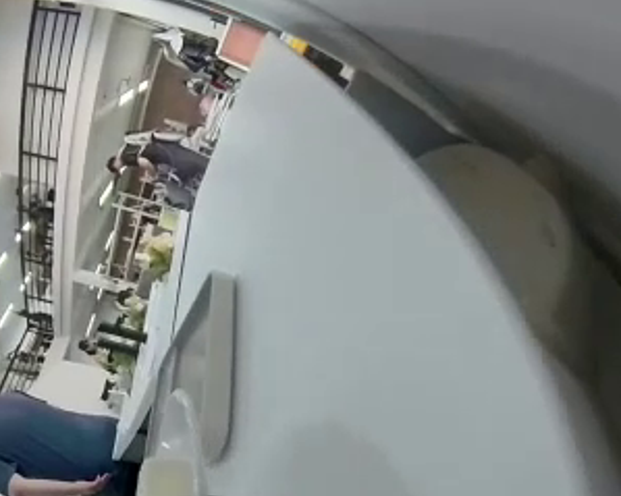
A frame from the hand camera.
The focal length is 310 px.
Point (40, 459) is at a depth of 65.9 centimeters.
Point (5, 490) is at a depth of 49.8 centimeters.
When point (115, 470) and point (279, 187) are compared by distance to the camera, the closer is point (279, 187).
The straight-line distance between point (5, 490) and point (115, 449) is 45.6 centimeters.
